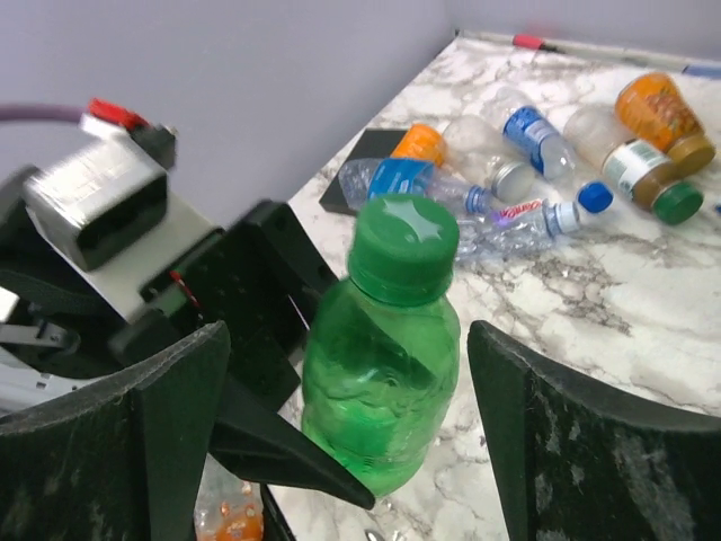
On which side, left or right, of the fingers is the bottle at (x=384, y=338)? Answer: To bring the tool in line with the bottle at (x=384, y=338), nudge it right.
